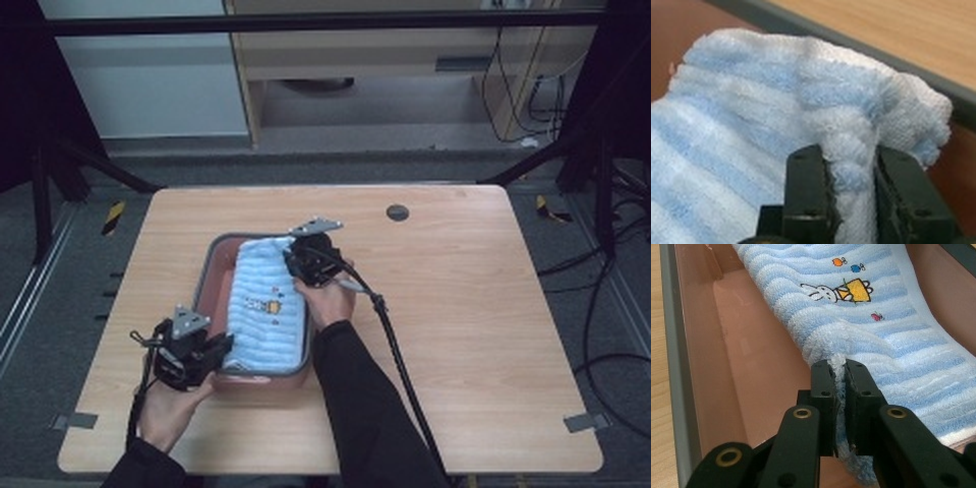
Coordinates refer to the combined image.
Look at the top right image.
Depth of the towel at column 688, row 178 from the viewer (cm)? approx. 13.5 centimeters
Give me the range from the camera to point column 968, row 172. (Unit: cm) approx. 12.1 centimeters
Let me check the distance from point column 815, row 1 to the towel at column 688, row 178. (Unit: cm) approx. 21.3 centimeters
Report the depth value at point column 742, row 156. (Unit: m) approx. 0.139 meters
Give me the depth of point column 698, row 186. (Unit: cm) approx. 13.3 centimeters
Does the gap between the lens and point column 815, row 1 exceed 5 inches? yep
